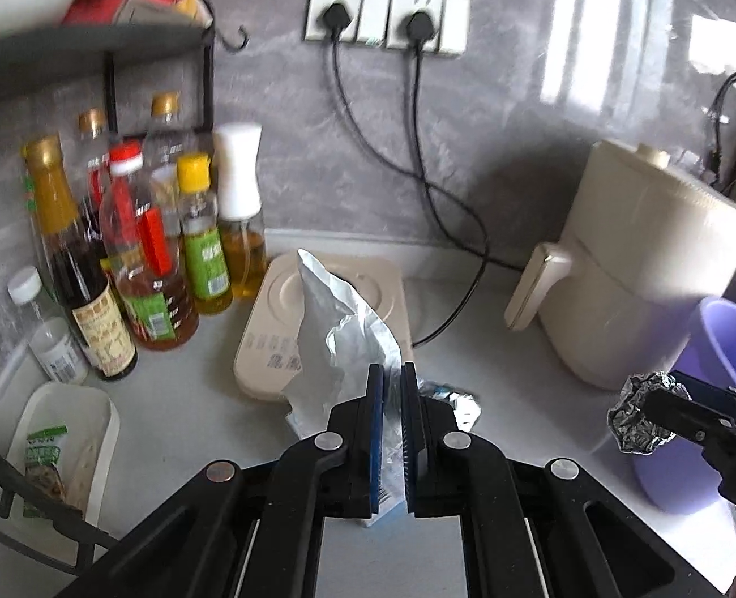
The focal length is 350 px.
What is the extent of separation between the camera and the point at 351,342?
0.437 feet

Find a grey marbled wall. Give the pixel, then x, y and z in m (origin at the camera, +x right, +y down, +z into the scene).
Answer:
(502, 111), at (0.161, -0.228, 0.355)

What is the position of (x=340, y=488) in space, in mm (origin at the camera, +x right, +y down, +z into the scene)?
(-7, 42, 68)

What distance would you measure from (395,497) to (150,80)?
518 mm

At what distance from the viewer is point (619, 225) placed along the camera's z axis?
0.881 feet

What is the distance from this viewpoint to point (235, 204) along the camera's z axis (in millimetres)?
357

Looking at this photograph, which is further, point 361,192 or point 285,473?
point 361,192

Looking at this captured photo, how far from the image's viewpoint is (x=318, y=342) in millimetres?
139

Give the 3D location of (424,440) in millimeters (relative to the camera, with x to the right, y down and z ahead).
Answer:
(14, 36, 81)

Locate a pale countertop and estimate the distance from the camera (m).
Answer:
(530, 417), 0.312 m

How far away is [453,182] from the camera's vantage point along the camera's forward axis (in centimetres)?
41.7

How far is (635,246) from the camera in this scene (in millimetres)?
252

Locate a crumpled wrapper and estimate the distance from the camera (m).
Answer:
[341,332], 0.133 m

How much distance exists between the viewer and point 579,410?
12.45 inches

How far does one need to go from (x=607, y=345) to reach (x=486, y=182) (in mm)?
253

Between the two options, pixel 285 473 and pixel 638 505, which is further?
pixel 638 505

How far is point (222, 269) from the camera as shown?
1.242ft

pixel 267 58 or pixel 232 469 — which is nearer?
pixel 232 469

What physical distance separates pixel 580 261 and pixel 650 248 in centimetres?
9.1

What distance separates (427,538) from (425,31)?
0.475m
